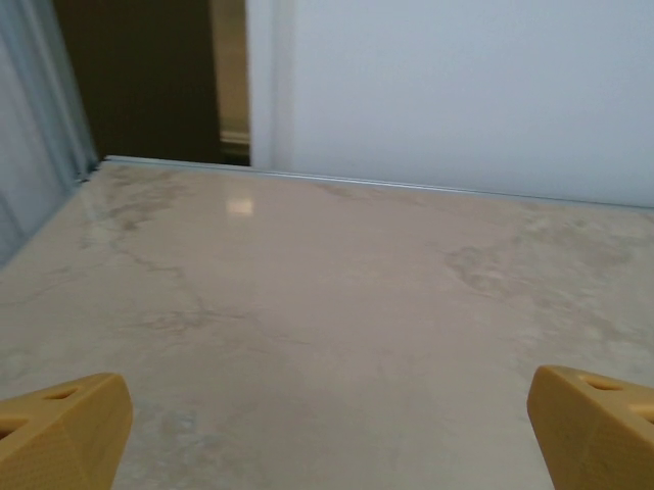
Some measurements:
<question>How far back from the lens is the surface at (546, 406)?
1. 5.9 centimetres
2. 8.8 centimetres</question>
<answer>2</answer>
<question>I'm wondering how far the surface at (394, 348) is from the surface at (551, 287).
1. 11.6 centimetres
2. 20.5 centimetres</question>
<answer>2</answer>
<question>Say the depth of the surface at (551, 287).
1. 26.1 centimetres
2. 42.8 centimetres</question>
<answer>2</answer>
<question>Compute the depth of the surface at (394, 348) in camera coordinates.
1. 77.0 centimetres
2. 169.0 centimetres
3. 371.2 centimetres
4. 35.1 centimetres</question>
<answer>4</answer>
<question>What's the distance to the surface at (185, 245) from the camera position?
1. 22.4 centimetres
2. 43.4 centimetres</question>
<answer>2</answer>
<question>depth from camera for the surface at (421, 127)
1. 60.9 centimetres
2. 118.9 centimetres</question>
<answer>1</answer>
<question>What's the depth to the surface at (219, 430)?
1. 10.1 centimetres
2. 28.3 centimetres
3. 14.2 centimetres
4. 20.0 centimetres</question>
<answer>2</answer>
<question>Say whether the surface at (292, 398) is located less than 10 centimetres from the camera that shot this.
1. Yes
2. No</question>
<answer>2</answer>
